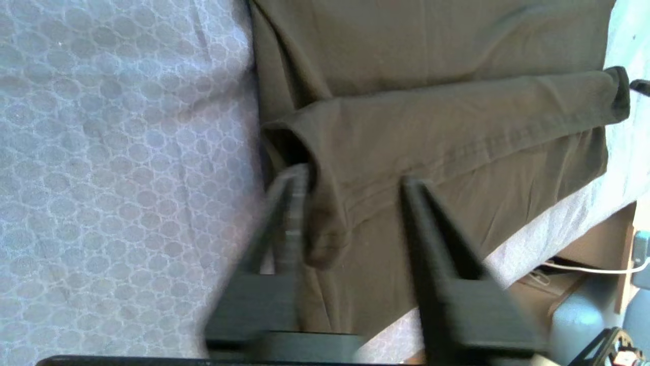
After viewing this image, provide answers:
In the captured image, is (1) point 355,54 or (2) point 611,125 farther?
(2) point 611,125

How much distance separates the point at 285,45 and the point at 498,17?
0.19 metres

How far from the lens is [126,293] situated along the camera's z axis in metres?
0.13

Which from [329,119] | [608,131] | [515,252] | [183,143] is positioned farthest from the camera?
[608,131]

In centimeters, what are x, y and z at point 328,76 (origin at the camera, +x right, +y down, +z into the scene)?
(0.1, -5.6, 16.4)

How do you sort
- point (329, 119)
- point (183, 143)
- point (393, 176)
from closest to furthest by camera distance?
point (183, 143), point (329, 119), point (393, 176)

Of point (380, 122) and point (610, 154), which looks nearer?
point (380, 122)

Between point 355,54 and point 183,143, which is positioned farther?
point 355,54

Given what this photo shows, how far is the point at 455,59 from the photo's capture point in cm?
22.1

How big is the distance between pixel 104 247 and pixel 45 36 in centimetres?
7.2

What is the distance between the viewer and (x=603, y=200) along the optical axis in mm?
538

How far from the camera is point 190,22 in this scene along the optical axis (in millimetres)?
125

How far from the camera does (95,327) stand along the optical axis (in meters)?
0.13

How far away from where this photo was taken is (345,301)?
19.9 cm

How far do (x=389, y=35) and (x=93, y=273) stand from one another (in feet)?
0.59

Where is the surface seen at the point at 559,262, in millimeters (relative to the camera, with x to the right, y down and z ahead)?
(886, 278, 1246)

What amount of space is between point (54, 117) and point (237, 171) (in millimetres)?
67

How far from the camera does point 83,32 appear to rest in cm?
10.8

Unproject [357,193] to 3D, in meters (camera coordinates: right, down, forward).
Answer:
(0.017, 0.003, 0.181)

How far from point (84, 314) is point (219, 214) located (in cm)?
6.1

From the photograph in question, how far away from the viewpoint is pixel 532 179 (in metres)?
0.33

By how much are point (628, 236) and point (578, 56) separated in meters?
1.03

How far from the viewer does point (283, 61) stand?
0.15m
